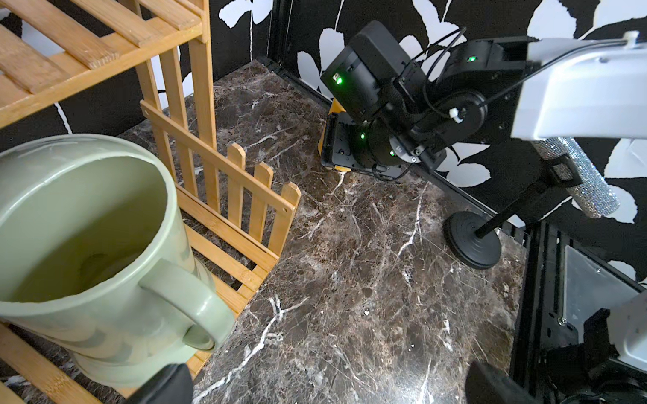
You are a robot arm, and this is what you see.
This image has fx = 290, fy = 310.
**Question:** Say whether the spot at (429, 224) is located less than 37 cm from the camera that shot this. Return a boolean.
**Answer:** false

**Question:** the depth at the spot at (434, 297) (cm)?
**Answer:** The depth is 46.3 cm.

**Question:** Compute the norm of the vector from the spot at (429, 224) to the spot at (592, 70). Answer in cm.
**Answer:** That's roughly 38.6 cm.

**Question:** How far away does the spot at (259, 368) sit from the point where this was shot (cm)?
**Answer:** Its depth is about 34.7 cm.

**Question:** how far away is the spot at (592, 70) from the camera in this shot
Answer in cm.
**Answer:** 17.9 cm, roughly.

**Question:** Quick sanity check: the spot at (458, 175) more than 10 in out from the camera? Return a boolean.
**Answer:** true

